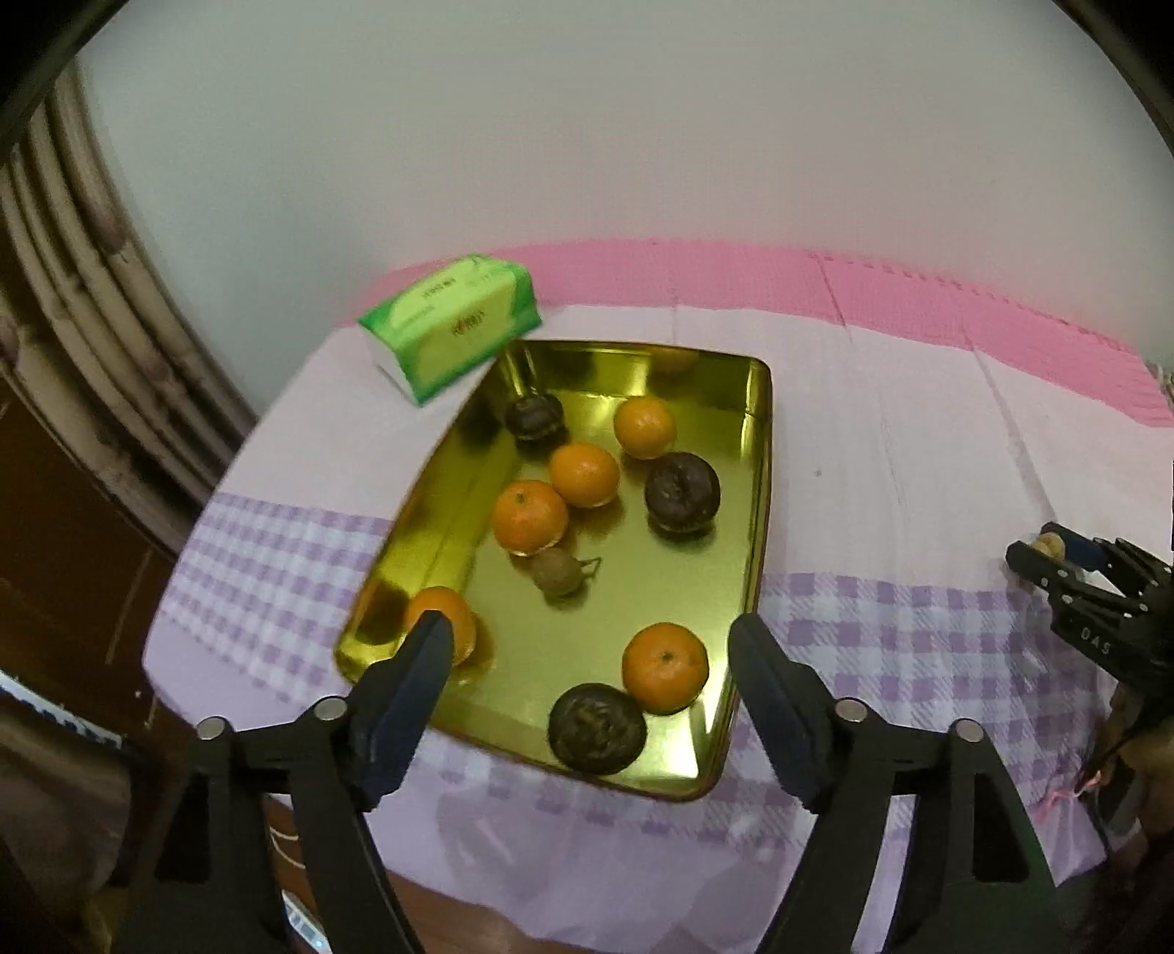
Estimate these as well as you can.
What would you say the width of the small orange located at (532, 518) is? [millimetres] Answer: 41 mm.
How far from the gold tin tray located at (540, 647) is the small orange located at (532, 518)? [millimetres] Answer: 66 mm.
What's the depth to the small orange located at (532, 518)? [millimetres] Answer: 229 mm.
